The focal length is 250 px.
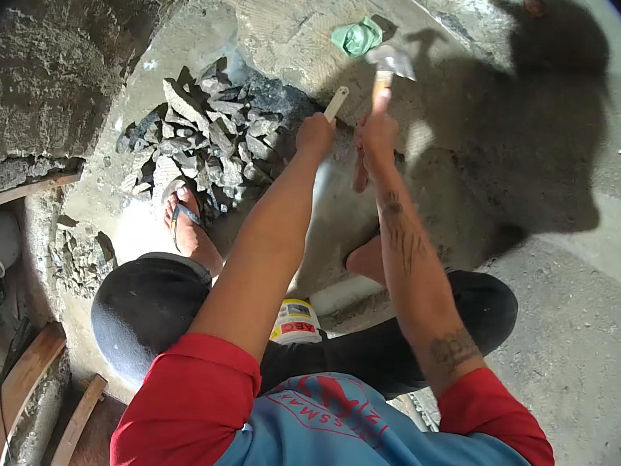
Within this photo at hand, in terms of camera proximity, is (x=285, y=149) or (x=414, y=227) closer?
(x=414, y=227)

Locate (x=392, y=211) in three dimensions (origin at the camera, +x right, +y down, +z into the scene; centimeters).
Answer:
(12.0, -3.2, 35.5)

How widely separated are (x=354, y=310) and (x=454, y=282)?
1.540ft

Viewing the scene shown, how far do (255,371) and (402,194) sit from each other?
30.6 cm

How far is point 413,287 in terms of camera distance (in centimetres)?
30.9

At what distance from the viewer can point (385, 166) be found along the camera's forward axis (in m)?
0.366

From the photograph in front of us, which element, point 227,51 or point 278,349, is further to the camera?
point 227,51

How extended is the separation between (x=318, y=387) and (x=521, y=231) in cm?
95.0

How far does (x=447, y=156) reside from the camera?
66.7 centimetres

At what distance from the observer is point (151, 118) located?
0.487 metres

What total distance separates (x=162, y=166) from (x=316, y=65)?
0.454 m

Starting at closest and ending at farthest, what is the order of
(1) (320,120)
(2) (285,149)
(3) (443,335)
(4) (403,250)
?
1. (3) (443,335)
2. (4) (403,250)
3. (1) (320,120)
4. (2) (285,149)

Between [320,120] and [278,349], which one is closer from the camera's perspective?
[278,349]

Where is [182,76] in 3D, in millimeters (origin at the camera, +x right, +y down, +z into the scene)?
(-324, -405, 490)

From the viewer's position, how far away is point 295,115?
58.4 centimetres

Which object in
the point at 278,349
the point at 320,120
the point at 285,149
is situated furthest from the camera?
the point at 285,149

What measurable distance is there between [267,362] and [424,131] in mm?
688

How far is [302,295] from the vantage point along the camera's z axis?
2.399 ft

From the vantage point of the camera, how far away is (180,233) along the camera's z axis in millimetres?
532

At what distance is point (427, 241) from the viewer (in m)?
0.326

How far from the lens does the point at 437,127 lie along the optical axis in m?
0.624

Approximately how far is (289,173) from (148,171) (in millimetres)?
455

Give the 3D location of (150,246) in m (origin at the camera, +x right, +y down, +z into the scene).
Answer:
(-0.445, 0.033, 0.595)
